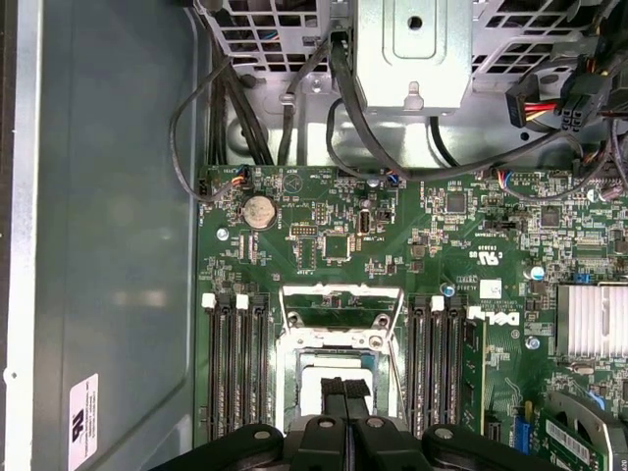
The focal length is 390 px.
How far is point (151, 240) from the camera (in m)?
0.19
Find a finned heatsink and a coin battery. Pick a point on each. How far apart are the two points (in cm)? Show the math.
Finned heatsink: pixel (591, 318), depth ≈ 22.8 cm
Coin battery: pixel (260, 210), depth ≈ 24.1 cm
Gap across the image ≈ 20.9 cm
Depth gap = 24.1 - 22.8 = 1.3 cm
Distance = sqrt(gap across the image^2 + depth gap^2) = sqrt(20.9^2 + 1.3^2) = 20.9 cm
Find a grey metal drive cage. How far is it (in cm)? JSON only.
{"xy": [412, 50], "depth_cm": 16.2}
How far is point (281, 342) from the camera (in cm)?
24.3
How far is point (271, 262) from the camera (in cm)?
24.6
